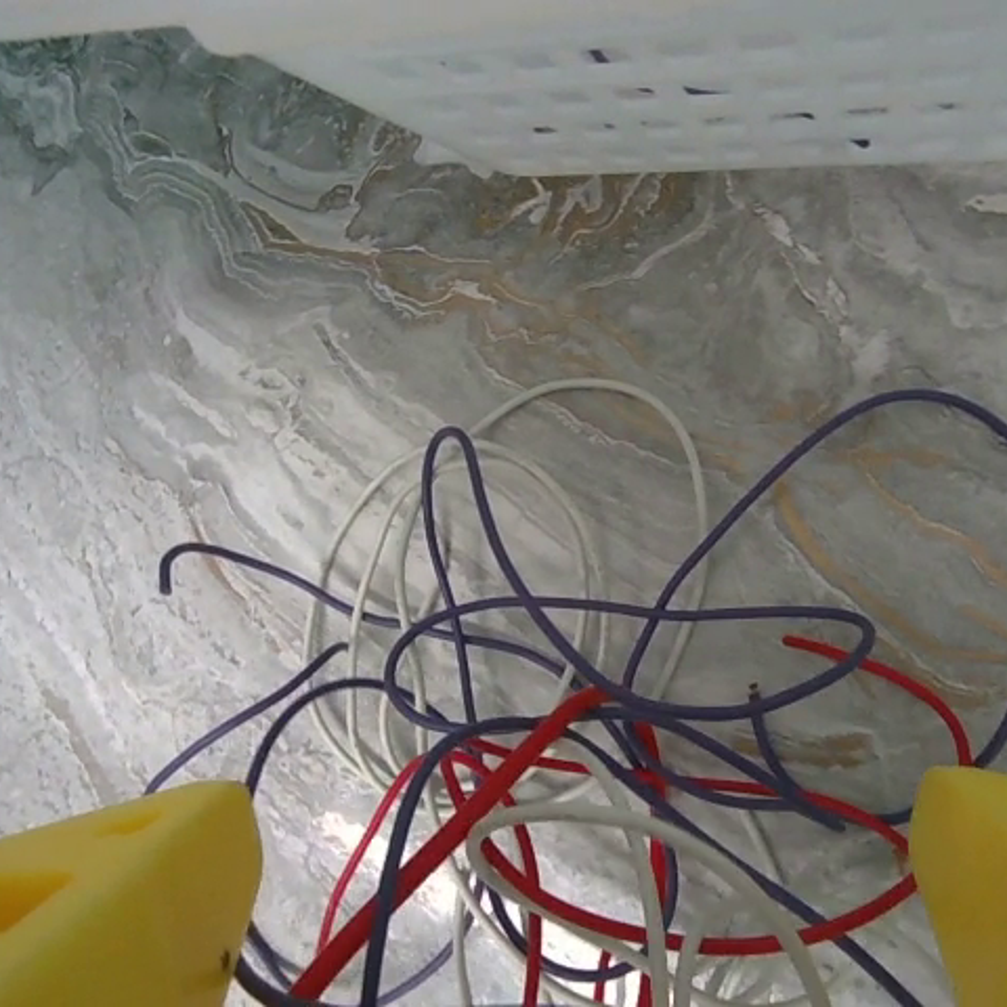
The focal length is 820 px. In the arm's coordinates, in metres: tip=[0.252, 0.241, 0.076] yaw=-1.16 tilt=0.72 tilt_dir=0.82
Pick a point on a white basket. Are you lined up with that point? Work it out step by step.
White basket: pixel (515, 84)
Going straight down, the gripper lands at: (692, 763)
Error right in the picture ≈ -0.008 m
Error up in the picture ≈ 0.099 m
Picture right, in the arm's axes = (cos(yaw), sin(yaw)) = (cos(-1.16), sin(-1.16)) = (0.399, -0.917)
Picture up, in the arm's axes = (-sin(yaw), cos(yaw)) = (0.917, 0.399)
Move = error right × picture right + error up × picture up = -0.008 × (0.399, -0.917) + 0.099 × (0.917, 0.399) = (0.088, 0.047) m
Target = tip + move = (0.252, 0.241) + (0.088, 0.047) = (0.340, 0.288) m
Distance to move = √(0.088² + 0.047²) = 0.100 m
Lined up (within 0.02 m)? 0.100 ≥ 0.02, so no
